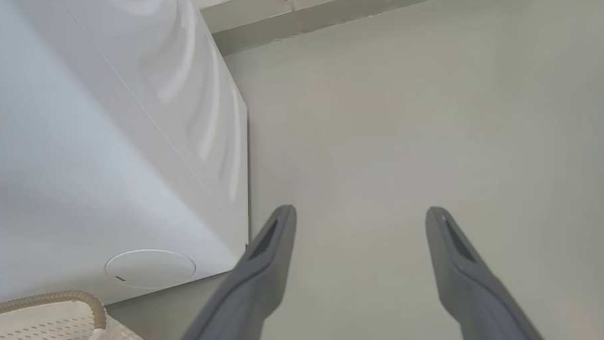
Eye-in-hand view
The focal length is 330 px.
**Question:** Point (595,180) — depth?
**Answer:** 16.4 inches

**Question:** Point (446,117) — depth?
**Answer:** 22.7 inches

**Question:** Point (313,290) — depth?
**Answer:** 17.6 inches

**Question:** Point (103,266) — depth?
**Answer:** 17.1 inches

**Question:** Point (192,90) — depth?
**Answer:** 18.3 inches

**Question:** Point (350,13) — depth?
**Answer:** 35.8 inches

